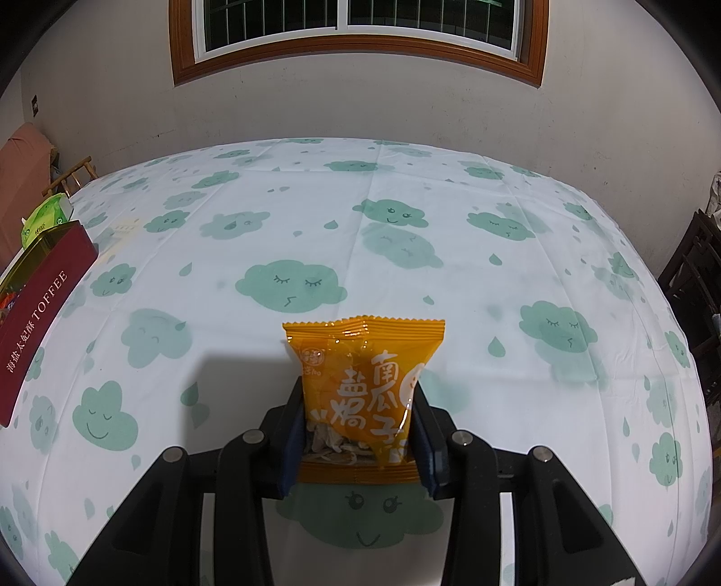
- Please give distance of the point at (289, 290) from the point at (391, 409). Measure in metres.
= 0.107
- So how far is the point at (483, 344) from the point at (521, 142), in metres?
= 1.138
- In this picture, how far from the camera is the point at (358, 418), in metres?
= 0.093
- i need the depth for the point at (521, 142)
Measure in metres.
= 0.814
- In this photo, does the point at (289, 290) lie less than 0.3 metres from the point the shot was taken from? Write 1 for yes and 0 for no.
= 1
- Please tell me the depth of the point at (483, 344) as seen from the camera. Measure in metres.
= 0.147
